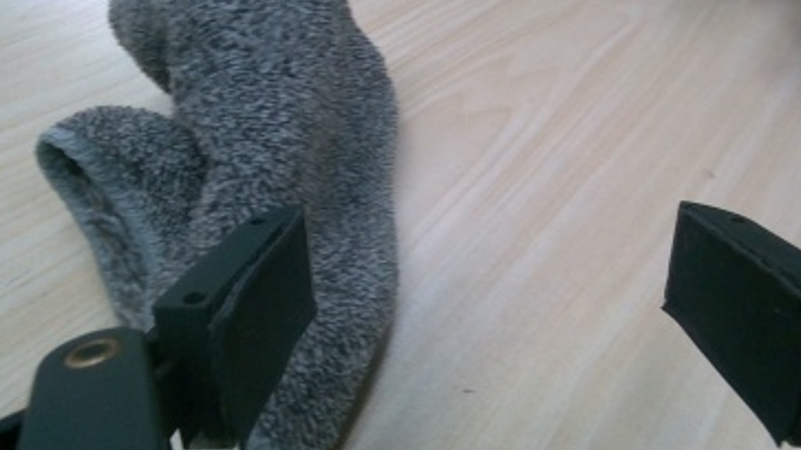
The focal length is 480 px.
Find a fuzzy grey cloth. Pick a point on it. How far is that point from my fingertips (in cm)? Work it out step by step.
Where the fingertips would meet: at (484, 232), depth ≈ 11.4 cm
Fuzzy grey cloth: at (235, 25), depth ≈ 12.9 cm
Ahead = object depth - fingertip depth = 12.9 - 11.4 = 1.5 cm
Right of the fingertips ≈ -6.6 cm
Down from the fingertips ≈ -5.5 cm
Distance = √(ahead² + right² + down²) = √(1.5² + (-6.6)² + (-5.5)²) = 8.7 cm
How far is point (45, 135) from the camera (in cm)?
13.7
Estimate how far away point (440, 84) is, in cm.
22.6
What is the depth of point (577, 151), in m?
0.213
